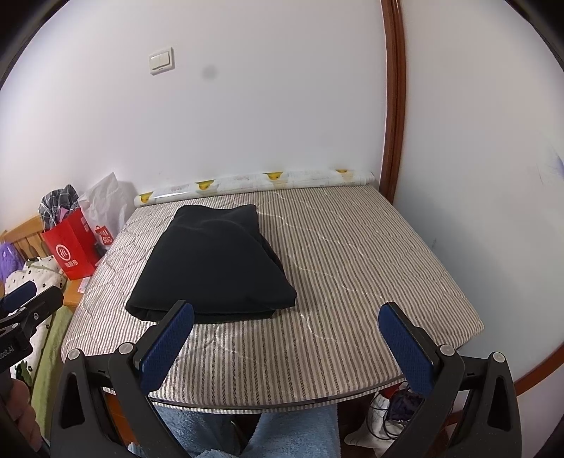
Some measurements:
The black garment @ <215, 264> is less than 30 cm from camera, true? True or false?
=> False.
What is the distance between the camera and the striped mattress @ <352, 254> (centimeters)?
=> Roughly 49.0 cm.
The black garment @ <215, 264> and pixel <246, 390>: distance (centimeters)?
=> Roughly 22.1 cm.
